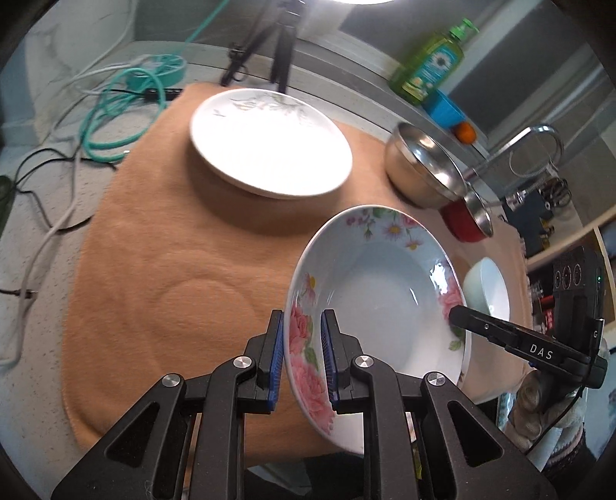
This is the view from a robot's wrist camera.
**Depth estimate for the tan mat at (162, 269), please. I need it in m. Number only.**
0.160

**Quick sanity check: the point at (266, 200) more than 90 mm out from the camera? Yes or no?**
Yes.

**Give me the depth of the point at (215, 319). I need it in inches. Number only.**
6.4

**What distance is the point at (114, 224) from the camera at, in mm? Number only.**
151

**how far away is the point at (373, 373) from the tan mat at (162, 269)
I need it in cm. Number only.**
16.3

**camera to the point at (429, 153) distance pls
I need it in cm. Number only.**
32.5

